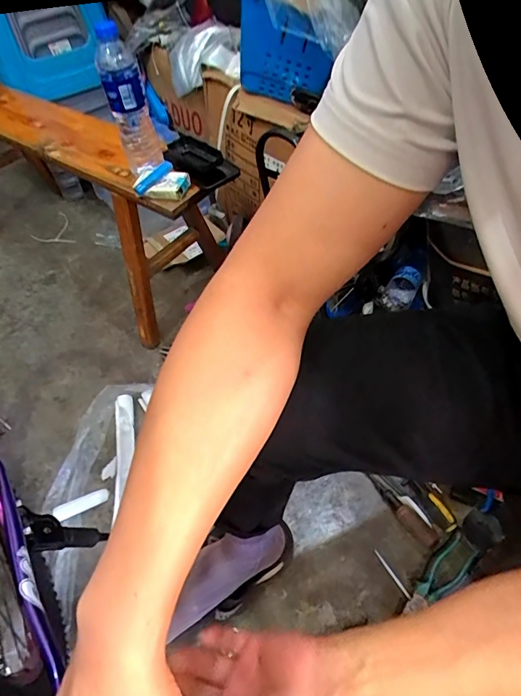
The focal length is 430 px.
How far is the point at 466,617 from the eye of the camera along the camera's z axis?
0.30 metres

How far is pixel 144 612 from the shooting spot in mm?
239

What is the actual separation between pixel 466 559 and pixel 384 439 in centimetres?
48.9

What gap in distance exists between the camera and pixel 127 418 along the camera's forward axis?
0.90m

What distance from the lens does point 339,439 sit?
0.36 m

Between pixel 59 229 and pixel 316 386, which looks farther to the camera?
pixel 59 229

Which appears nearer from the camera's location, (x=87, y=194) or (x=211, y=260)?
(x=211, y=260)

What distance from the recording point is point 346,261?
0.940ft

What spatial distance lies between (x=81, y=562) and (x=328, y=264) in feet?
2.50

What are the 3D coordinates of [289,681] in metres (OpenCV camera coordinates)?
(0.021, 0.244, 0.312)

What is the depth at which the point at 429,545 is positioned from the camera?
72.2 cm

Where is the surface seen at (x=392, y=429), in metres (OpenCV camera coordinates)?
(0.115, 0.071, 0.371)

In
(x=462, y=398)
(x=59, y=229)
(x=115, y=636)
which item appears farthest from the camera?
(x=59, y=229)

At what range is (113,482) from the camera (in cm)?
85.6

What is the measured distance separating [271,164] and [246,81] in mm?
174

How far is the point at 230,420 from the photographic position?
0.884 ft

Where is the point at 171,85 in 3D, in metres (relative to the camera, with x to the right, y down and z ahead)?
(-0.263, -0.777, 1.264)

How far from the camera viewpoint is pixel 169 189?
728mm

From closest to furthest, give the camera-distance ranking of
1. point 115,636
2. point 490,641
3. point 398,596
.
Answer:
1. point 115,636
2. point 490,641
3. point 398,596

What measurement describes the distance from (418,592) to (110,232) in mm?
1234

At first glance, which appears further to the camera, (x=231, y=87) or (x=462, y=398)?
(x=231, y=87)

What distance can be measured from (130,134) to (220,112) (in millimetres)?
362

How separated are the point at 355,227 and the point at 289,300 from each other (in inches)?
2.60
